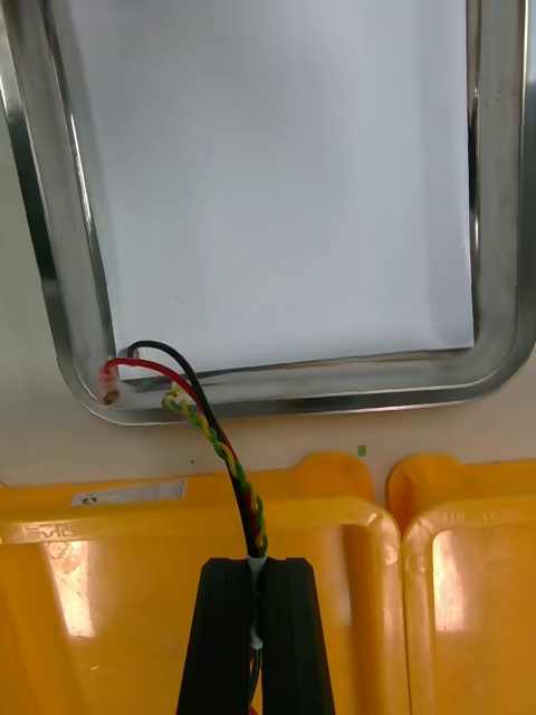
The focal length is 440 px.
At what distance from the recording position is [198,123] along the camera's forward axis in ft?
0.781

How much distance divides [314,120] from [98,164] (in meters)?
0.122

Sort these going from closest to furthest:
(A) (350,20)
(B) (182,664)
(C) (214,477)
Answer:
(A) (350,20) → (C) (214,477) → (B) (182,664)

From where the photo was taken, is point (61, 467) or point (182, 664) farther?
point (182, 664)

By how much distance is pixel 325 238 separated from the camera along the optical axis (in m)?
0.248

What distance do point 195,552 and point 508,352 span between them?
0.237 m

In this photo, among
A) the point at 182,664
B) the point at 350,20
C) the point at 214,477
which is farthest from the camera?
the point at 182,664

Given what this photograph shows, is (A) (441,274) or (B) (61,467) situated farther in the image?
(B) (61,467)

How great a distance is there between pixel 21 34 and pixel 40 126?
4.4cm

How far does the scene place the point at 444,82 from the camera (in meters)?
0.224

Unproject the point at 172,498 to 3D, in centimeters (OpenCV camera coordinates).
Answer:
(-4.7, 7.7, 23.8)

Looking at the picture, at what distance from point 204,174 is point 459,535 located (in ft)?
0.905

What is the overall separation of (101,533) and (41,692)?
22.8 cm

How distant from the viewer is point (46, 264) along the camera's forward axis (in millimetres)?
234

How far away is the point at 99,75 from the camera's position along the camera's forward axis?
9.32 inches

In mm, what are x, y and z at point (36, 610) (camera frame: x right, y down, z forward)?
(-170, 193, 332)

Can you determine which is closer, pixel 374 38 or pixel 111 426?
pixel 374 38

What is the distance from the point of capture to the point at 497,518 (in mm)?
213

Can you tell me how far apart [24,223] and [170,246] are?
0.091 m

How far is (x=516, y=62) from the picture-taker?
19.9cm

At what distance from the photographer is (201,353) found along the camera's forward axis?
270mm

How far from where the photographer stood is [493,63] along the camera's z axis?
0.212 meters

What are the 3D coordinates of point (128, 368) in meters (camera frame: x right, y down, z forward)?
(-0.080, 0.007, 0.273)
